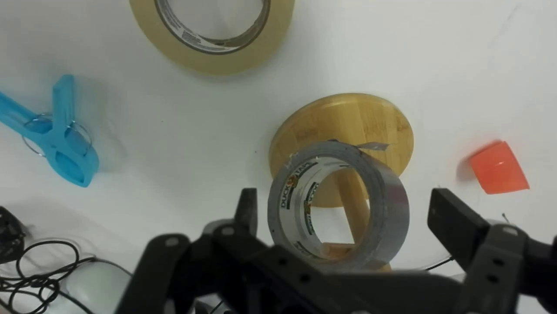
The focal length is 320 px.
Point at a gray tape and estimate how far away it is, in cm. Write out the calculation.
Position in the image: (327, 156)
Edge pixels: (277, 172), (402, 245)
Size in the image = sqrt((402 - 277)**2 + (245 - 172)**2) = 145 px
Actual size ~ 11.3 cm
Distance from the camera = focal length * actual size / size in the image = 320 * 11.3 / 145 = 24.9 cm
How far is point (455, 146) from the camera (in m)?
0.388
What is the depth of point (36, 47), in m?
0.263
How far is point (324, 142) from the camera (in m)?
0.252
